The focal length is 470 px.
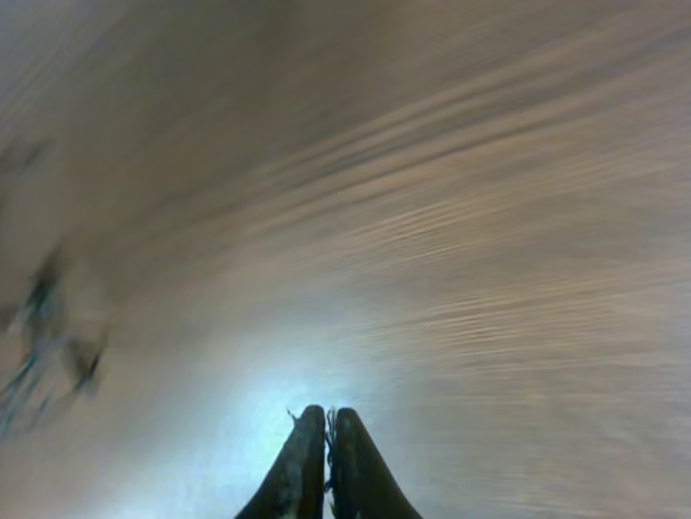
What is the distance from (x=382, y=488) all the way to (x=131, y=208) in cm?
33.7

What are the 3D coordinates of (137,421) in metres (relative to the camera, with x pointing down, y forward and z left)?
(0.149, 0.423, 0.191)

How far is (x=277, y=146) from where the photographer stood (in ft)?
0.866

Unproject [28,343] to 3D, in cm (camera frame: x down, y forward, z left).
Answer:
(9.3, 50.4, 35.1)

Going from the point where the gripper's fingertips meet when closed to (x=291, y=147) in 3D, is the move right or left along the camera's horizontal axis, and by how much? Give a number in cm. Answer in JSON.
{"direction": "left", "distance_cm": 2.8}

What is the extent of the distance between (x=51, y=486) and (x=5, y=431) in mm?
107

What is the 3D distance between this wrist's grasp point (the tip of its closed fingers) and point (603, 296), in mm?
152

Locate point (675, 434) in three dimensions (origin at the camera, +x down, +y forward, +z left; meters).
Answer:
(0.073, 0.196, -0.138)

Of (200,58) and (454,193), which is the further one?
(200,58)

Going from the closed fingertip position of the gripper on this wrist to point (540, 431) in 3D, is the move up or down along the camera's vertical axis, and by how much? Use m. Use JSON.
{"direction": "down", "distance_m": 0.048}

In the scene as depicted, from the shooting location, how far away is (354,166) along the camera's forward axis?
241 millimetres

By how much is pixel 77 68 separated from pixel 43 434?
1.437 ft

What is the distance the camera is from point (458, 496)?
0.855 feet

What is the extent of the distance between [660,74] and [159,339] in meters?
0.357

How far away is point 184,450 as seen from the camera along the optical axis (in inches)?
15.46

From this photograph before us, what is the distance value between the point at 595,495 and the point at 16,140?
504mm

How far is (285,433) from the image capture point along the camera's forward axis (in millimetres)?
321

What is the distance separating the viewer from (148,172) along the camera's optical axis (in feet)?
1.071

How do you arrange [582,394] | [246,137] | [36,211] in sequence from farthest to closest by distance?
[36,211], [246,137], [582,394]

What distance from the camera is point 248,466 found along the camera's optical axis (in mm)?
352

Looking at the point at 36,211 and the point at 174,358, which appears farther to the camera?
the point at 36,211

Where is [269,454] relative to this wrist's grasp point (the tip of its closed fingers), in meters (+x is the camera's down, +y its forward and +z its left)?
(0.106, 0.241, 0.052)

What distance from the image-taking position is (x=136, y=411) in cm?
42.0

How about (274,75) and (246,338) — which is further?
(246,338)

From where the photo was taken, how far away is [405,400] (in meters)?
0.262

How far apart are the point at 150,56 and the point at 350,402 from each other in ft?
0.832

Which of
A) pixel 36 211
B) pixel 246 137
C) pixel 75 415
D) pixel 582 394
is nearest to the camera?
pixel 582 394
